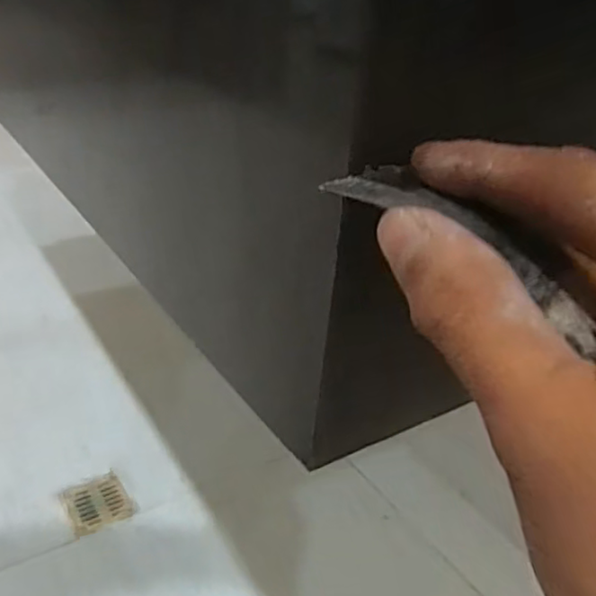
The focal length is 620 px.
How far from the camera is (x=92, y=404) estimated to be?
3.825 ft

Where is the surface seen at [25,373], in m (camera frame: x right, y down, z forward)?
(-0.570, 0.158, 1.250)

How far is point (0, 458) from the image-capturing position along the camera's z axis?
1.04 meters

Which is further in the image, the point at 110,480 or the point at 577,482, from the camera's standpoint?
the point at 110,480

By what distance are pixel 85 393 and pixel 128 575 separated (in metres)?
0.43

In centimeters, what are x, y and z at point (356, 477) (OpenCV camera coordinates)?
(9.3, 29.8, 106.1)

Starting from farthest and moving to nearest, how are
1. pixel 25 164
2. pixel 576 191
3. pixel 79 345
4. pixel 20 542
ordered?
1. pixel 25 164
2. pixel 79 345
3. pixel 20 542
4. pixel 576 191

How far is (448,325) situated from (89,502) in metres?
0.97

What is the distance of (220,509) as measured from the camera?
1058mm

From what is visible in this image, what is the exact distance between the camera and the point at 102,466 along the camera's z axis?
103.9cm

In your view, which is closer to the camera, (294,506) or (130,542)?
(130,542)

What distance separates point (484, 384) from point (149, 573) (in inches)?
33.38

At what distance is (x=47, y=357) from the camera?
4.236 ft

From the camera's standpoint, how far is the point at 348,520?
100.5 centimetres

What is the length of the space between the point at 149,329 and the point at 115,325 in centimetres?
12.1

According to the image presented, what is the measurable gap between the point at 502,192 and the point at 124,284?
161.6cm

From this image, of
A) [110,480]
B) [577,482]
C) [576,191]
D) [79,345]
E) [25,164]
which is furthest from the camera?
[25,164]

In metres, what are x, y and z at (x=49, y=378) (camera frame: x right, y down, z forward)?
(-0.508, 0.165, 1.228)

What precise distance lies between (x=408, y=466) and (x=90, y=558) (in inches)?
21.03

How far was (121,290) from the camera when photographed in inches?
66.14

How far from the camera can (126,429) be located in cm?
111.4

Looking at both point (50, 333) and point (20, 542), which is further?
point (50, 333)

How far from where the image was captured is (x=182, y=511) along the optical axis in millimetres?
953
